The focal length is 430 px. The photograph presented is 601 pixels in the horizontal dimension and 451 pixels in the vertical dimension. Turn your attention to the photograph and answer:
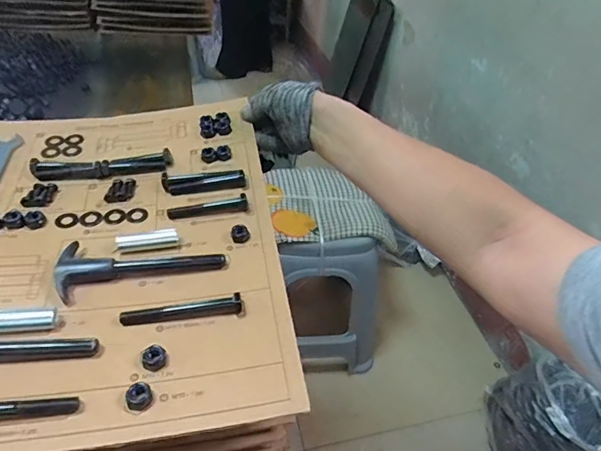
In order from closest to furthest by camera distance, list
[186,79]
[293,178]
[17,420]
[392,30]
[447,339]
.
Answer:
[17,420]
[186,79]
[293,178]
[447,339]
[392,30]

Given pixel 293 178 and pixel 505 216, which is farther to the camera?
pixel 293 178

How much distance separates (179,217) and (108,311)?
0.111 m

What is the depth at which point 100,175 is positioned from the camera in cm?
44.6

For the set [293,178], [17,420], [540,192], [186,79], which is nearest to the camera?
[17,420]

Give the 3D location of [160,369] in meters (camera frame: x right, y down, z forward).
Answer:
(-0.098, 0.101, 0.306)

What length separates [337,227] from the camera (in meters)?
1.031

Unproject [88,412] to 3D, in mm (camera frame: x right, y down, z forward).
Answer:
(-134, 118, 279)

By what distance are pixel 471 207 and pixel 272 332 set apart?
0.187 metres

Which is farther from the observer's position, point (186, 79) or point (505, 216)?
point (186, 79)

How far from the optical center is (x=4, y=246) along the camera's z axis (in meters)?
0.374

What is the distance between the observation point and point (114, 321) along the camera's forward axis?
33.0 centimetres

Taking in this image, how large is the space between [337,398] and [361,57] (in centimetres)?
156.5

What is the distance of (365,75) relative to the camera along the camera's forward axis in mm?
2092

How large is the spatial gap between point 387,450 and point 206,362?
1001 mm

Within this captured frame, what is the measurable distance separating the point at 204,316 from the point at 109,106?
745 millimetres

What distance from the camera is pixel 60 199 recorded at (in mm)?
421

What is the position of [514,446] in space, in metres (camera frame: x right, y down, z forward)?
(0.531, 0.550, 1.064)

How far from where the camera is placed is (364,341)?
1.295 meters

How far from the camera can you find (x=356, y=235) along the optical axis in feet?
3.323

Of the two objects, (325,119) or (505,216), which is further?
(325,119)

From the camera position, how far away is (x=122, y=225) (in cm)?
40.4

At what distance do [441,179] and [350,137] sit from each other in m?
0.100
